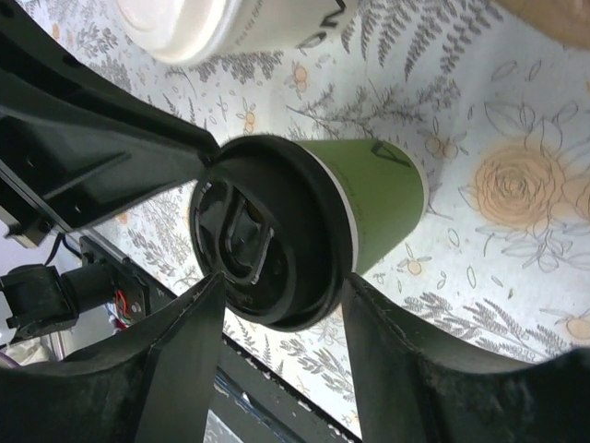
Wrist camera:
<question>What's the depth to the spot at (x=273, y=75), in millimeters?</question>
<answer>293</answer>
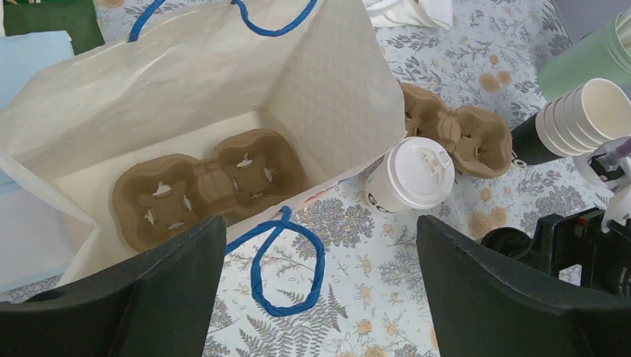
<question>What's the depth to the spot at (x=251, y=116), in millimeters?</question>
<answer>559</answer>
